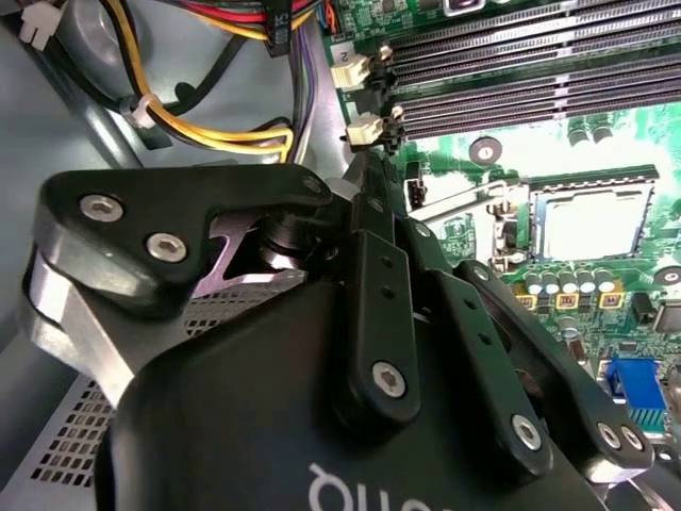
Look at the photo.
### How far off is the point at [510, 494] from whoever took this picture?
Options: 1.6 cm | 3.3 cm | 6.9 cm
6.9 cm

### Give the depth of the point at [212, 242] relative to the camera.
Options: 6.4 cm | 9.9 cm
9.9 cm

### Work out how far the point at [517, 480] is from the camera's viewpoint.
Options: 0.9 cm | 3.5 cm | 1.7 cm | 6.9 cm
6.9 cm

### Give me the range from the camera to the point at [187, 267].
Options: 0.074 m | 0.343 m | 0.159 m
0.074 m

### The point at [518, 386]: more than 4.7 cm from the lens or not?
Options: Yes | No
Yes

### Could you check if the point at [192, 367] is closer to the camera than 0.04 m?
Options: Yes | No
No

